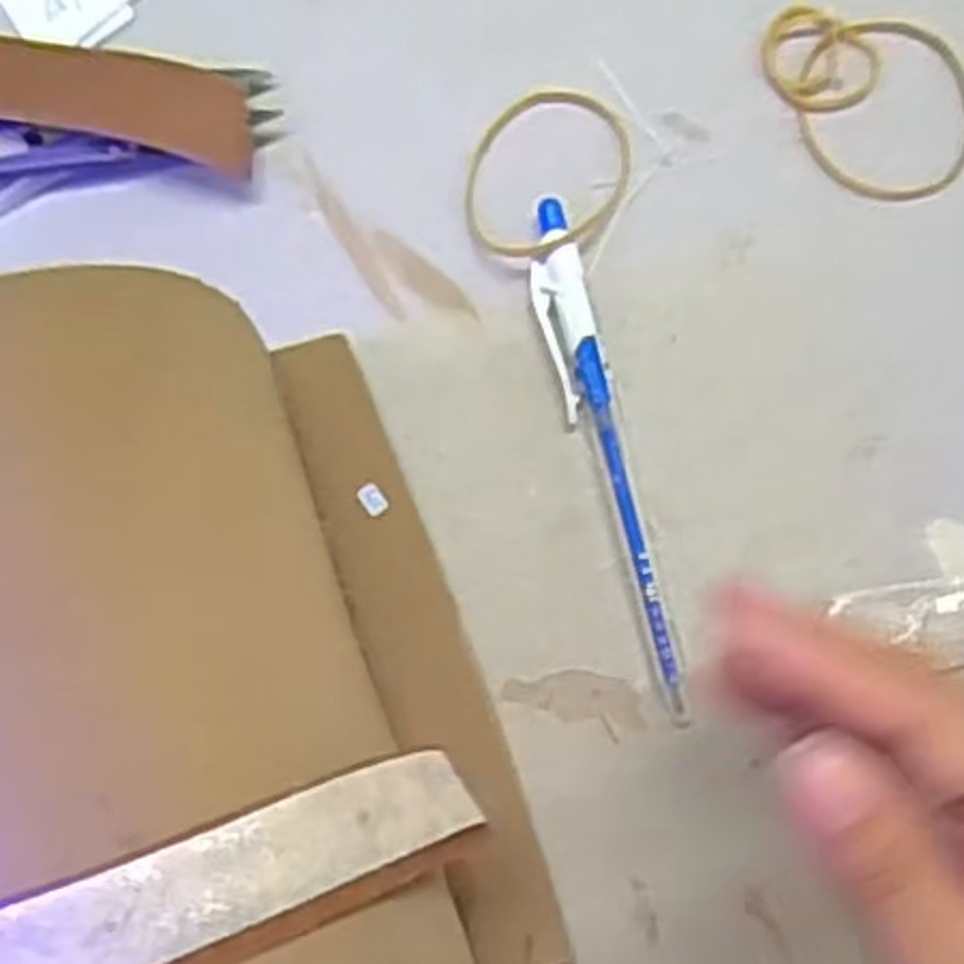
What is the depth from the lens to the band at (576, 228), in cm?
34.2
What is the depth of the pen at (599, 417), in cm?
34.5
